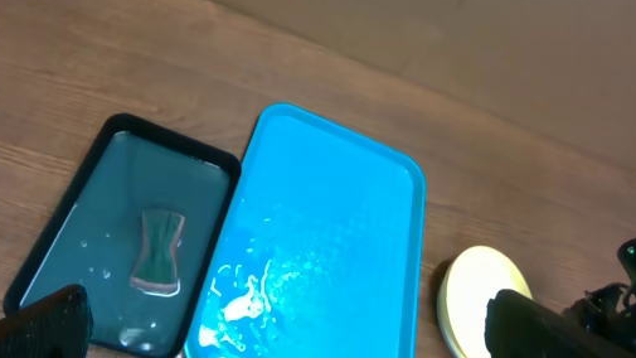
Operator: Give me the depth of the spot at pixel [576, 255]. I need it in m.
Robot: 0.813 meters.
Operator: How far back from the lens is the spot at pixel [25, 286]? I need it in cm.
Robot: It's 42.2 centimeters away.
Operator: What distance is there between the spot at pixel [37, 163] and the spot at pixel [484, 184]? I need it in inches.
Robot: About 28.7 inches.
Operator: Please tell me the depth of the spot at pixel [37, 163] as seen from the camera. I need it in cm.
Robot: Close to 48.1 centimeters.
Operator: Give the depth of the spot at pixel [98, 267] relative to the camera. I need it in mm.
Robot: The spot at pixel [98, 267] sits about 461 millimeters away.
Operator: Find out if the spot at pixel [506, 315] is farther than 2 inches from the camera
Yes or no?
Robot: yes
